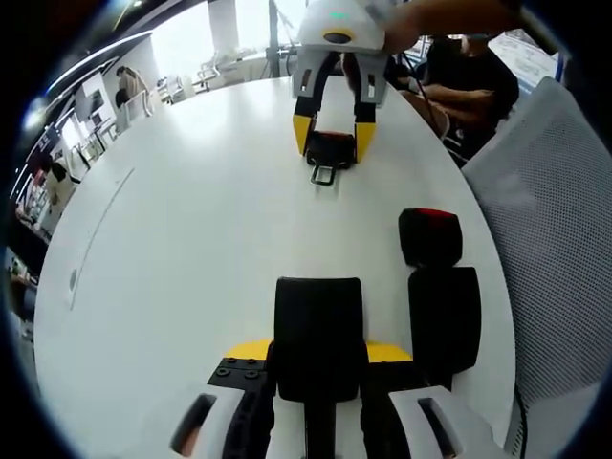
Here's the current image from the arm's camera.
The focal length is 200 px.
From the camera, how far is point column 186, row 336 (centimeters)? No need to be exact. 12 centimeters.
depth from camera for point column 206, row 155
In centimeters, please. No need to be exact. 23 centimeters.
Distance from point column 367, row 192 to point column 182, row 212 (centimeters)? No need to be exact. 19 centimeters.
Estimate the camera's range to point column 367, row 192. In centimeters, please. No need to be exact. 19 centimeters.
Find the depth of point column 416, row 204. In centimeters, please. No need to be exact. 18 centimeters.
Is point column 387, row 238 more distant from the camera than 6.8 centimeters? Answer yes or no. Yes.
